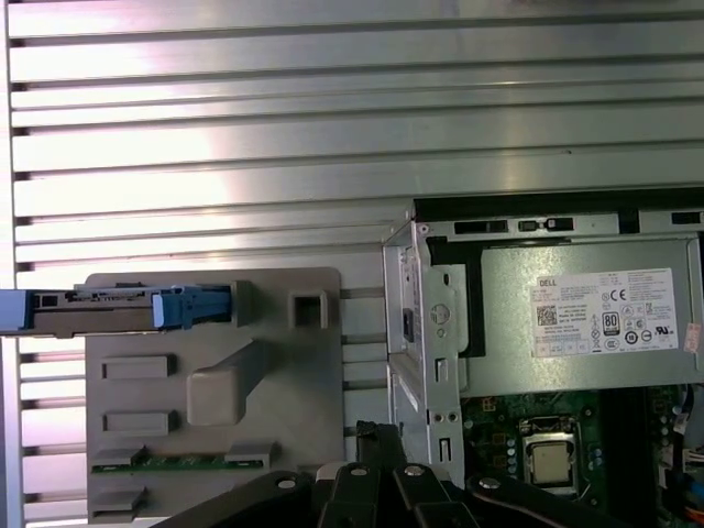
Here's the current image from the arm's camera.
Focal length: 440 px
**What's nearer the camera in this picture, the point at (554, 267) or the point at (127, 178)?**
the point at (554, 267)

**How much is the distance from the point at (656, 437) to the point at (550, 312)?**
0.230 metres

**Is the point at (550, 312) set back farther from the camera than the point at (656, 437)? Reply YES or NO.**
NO

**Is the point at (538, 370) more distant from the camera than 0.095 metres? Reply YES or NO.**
YES

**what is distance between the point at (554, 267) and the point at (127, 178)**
0.351 metres

